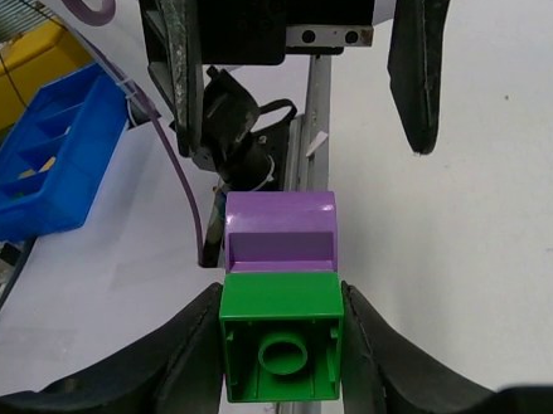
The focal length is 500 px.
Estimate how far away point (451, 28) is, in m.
0.64
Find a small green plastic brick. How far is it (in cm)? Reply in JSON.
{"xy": [279, 317], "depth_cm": 12.3}
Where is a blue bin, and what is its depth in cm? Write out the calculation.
Position in the image: (42, 137)
Endpoints: (8, 239), (109, 77)
Size in pixels = √((109 - 8)² + (239 - 77)²) = 191 px
True size ≈ 33.8 cm
Depth = focal length × true size / size in pixels = 500 × 33.8 / 191 = 88.5 cm
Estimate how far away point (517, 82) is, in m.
0.53
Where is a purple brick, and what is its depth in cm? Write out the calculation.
Position in the image: (276, 232)
Endpoints: (226, 232), (336, 232)
Size in pixels = 336 - 226 = 110 px
True size ≈ 3.1 cm
Depth = focal length × true size / size in pixels = 500 × 3.1 / 110 = 14.1 cm
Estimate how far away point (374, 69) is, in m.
0.67
